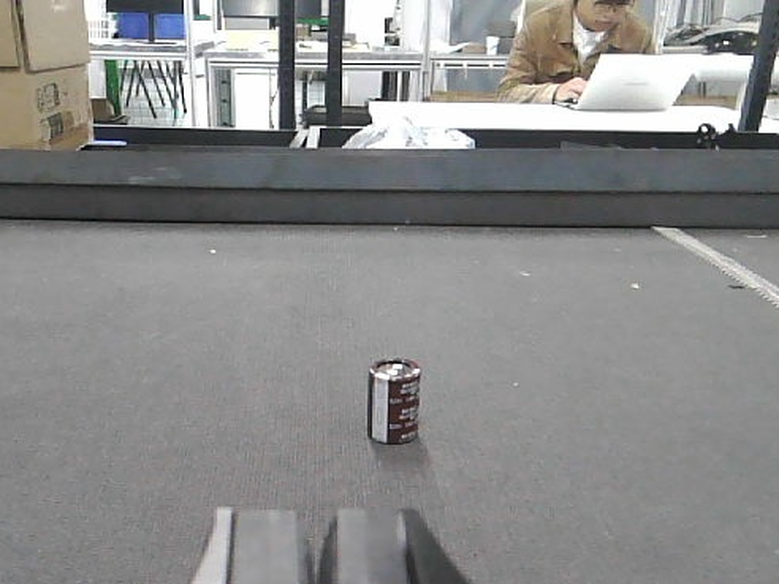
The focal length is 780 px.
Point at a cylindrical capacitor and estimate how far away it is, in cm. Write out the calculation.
Location: (391, 418)
Edges: (391, 443), (395, 360)
Span in pixels = sqrt((395 - 391)^2 + (443 - 360)^2) = 83 px
True span ≈ 4.7 cm
Distance from the camera = focal length * true span / span in pixels = 780 * 4.7 / 83 = 44.2 cm
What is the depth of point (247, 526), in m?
0.104
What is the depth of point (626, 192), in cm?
86.7
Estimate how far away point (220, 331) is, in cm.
60.3
